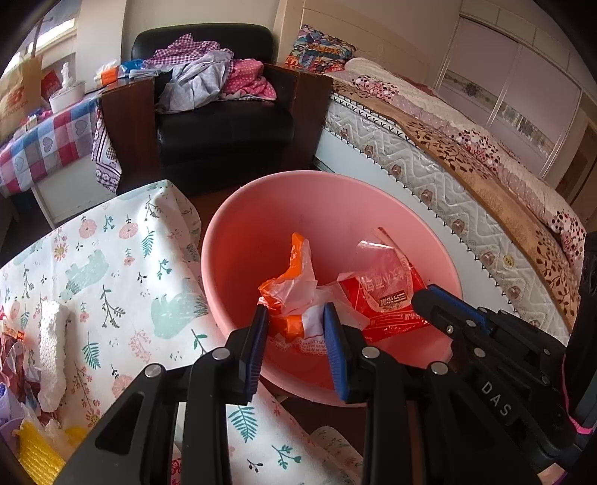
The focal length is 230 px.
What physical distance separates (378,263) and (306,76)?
902 mm

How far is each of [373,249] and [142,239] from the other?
0.673 ft

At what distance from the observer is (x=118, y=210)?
0.613 feet

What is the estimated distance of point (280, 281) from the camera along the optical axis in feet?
0.374

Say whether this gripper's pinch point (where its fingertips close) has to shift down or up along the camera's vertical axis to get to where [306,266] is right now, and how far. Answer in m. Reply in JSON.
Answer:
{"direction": "up", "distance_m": 0.028}

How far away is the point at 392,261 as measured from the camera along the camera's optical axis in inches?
6.35

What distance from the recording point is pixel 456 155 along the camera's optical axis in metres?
0.593

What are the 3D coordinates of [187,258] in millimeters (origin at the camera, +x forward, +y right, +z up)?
(184, -95, -5)

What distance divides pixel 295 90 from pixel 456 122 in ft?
2.354

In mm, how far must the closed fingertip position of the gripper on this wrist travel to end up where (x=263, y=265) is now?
122

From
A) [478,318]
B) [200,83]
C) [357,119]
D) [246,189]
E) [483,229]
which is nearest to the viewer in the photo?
[478,318]

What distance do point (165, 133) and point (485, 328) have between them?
2.886 feet

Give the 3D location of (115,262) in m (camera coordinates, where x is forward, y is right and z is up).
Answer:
(0.162, -0.165, -0.008)

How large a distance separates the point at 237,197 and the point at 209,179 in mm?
778

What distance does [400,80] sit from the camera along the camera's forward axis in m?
0.911

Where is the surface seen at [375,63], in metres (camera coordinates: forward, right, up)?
(0.974, 0.470, 1.146)

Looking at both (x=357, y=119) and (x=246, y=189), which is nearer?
(x=246, y=189)

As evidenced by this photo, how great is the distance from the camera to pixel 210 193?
0.917 m

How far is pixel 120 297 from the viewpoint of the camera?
0.476 ft

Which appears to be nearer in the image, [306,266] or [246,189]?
[306,266]

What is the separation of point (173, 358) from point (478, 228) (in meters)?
0.806

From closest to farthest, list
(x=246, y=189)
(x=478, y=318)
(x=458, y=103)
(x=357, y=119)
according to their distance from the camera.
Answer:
1. (x=478, y=318)
2. (x=246, y=189)
3. (x=357, y=119)
4. (x=458, y=103)

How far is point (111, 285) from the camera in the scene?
14.8 cm

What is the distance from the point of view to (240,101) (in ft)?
2.615

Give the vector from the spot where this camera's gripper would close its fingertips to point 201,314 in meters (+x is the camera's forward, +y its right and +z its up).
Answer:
(0.018, -0.067, -0.008)

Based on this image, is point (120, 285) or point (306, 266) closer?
point (306, 266)

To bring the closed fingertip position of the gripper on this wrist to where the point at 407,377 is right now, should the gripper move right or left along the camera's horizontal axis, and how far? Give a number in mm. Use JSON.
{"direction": "right", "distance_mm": 40}
